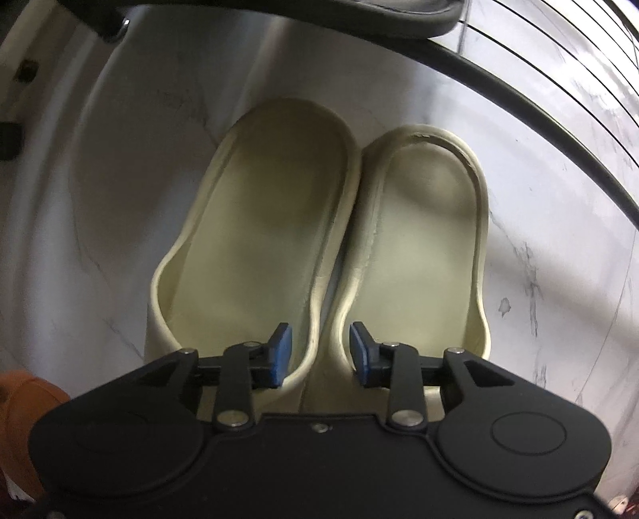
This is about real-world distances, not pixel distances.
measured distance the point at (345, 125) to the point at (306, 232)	6 cm
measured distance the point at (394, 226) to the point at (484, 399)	11 cm
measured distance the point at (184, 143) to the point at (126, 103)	7 cm
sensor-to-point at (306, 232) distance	14 cm
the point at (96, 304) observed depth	18 cm
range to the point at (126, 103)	15 cm
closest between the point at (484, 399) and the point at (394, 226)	the point at (484, 399)
